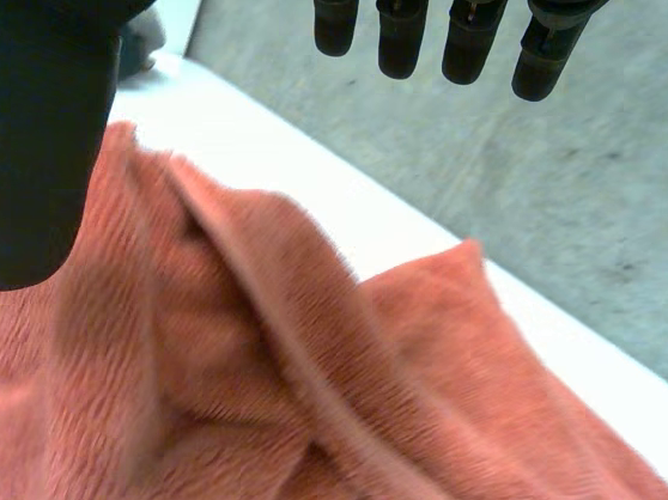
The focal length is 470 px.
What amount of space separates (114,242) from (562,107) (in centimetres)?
52.9

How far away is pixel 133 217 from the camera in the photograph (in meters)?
0.141

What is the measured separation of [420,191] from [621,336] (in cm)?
28.7

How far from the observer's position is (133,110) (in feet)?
1.575

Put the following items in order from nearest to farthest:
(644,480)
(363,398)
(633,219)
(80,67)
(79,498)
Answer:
1. (80,67)
2. (79,498)
3. (363,398)
4. (644,480)
5. (633,219)

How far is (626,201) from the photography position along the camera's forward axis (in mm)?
506

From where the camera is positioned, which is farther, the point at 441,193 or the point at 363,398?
the point at 441,193

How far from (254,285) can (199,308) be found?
0.77 inches

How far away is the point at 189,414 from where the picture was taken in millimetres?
140

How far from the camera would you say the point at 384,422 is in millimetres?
163

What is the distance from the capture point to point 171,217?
0.159 m

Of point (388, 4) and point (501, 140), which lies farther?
point (501, 140)

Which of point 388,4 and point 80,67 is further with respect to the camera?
point 388,4

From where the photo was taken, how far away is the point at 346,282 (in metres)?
0.182

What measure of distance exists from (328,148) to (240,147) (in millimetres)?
208

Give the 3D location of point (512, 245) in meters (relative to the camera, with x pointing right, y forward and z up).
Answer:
(0.217, 0.581, 0.005)

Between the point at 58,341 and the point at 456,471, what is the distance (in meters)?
0.133

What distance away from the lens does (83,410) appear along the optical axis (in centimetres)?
11.5

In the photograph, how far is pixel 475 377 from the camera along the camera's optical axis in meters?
0.224

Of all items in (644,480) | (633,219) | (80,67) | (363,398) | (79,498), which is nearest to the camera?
(80,67)

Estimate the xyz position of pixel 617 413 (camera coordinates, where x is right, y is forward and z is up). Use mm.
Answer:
(228, 389, -132)

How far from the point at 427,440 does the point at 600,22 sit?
51.1cm

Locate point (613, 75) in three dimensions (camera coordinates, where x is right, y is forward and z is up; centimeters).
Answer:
(29.0, 49.5, 18.1)
